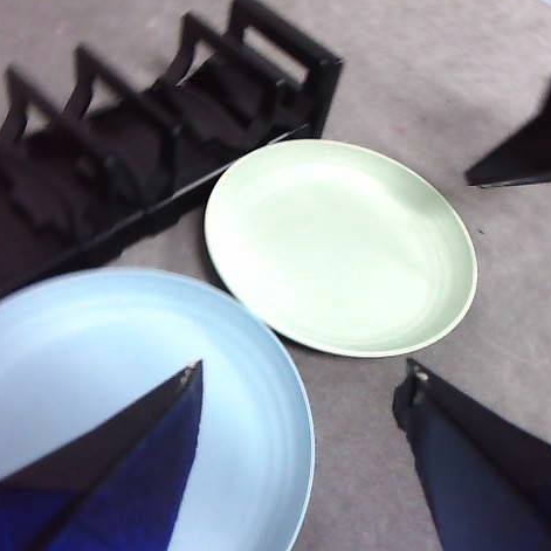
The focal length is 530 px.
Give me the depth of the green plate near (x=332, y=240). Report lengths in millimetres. 405 millimetres.
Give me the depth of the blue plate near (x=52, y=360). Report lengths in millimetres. 308 millimetres.
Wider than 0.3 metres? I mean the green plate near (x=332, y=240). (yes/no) No.
